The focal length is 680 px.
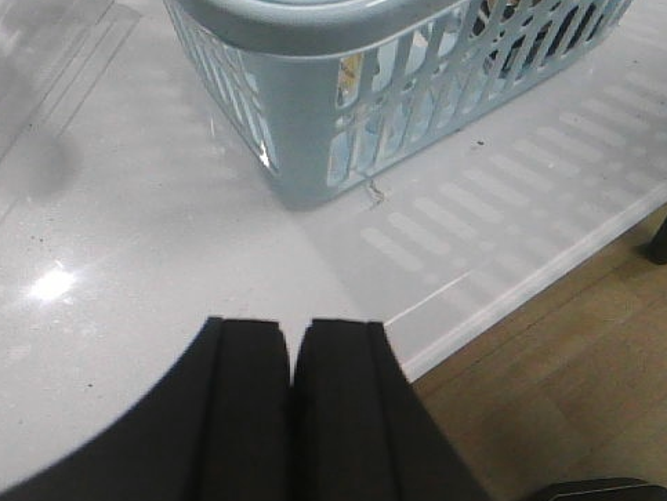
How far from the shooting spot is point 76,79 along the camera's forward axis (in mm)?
457

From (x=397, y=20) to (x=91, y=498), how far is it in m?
0.209

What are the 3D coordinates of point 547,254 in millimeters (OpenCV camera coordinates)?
(122, 2, 398)

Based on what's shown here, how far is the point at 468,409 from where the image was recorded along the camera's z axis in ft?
3.706

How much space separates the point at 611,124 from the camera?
439 mm

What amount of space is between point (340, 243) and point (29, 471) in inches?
8.00

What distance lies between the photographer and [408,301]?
38.4cm

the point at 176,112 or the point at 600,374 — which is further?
the point at 600,374

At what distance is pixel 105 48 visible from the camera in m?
0.470

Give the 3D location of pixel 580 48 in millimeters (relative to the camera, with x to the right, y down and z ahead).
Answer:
(156, -128, 436)

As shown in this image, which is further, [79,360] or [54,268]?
[54,268]

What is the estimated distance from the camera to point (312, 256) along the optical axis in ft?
1.301

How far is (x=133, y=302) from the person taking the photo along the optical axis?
383 mm

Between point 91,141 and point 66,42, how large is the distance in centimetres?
9.4

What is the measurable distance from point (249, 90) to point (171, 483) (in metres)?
0.281

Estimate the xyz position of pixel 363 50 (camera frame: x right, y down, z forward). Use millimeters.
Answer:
(11, -73, 245)

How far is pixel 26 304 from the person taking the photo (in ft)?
1.254

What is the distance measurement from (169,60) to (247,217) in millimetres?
142

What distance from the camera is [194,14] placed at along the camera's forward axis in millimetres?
249

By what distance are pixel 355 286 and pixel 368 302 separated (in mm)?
12

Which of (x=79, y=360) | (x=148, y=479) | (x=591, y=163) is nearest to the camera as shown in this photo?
(x=148, y=479)

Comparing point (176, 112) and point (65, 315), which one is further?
point (176, 112)

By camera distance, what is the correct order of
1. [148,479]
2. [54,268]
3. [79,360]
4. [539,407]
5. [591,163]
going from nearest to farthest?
[148,479] → [79,360] → [54,268] → [591,163] → [539,407]
